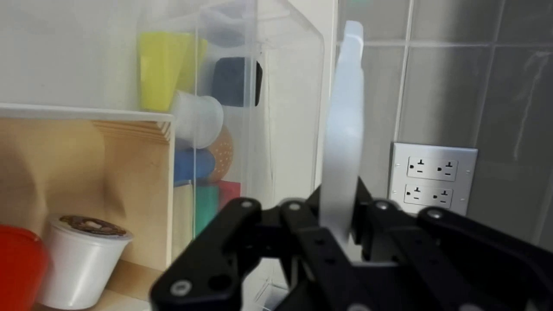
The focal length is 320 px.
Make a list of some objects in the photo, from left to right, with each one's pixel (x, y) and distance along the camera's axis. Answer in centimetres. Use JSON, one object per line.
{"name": "red plastic cup", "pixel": [24, 258], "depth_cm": 14.9}
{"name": "white plastic cup", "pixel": [84, 252], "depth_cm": 18.6}
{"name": "wooden box", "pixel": [114, 167], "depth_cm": 23.3}
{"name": "yellow plastic cup", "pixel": [168, 62], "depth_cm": 24.4}
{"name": "dark blue object", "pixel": [184, 163], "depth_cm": 28.8}
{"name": "white plastic cup", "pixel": [199, 120], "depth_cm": 27.2}
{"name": "green block", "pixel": [207, 197], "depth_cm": 33.0}
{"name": "orange round object", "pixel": [222, 149], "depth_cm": 31.6}
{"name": "dark blue object", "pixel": [228, 82], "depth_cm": 34.5}
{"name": "white electrical outlet", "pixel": [421, 176], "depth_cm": 48.5}

